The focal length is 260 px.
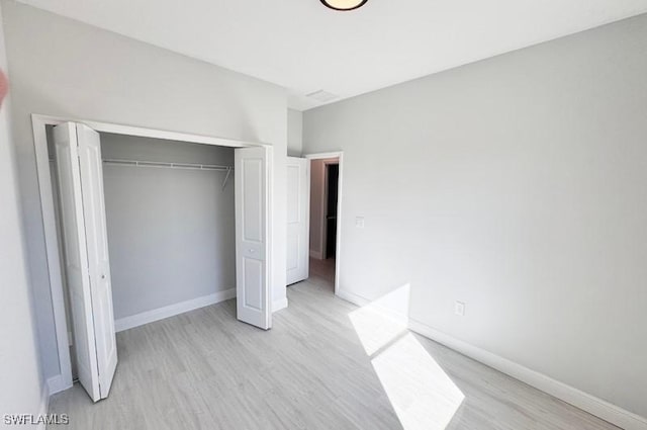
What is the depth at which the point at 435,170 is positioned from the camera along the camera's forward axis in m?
2.80

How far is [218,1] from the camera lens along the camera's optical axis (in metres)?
1.73

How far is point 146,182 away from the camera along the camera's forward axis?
2.95m

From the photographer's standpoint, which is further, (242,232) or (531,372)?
(242,232)

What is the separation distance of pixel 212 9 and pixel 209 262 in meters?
2.78

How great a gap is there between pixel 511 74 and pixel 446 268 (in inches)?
73.4

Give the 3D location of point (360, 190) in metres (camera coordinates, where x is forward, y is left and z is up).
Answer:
(3.56, -0.50, 0.33)

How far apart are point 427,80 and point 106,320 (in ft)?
12.1

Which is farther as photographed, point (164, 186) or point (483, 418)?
point (164, 186)

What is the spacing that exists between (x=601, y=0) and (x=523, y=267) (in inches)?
74.3

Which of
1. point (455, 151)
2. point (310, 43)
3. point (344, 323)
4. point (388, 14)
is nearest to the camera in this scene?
point (388, 14)

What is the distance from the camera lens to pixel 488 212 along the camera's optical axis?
2461mm

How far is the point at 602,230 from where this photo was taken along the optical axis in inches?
75.9

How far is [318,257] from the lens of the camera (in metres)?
5.88

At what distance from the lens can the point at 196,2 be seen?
69.1 inches

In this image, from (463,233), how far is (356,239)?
4.61 feet

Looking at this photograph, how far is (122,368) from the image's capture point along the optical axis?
2.32m

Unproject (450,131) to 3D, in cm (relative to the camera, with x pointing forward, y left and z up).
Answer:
(267, -128, 85)

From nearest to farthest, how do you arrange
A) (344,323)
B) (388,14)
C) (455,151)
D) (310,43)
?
(388,14) → (310,43) → (455,151) → (344,323)

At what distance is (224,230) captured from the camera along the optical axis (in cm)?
365

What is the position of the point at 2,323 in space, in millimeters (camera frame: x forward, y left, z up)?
(1274, 1546, -521)

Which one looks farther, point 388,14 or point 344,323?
point 344,323

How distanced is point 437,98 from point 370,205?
141 cm
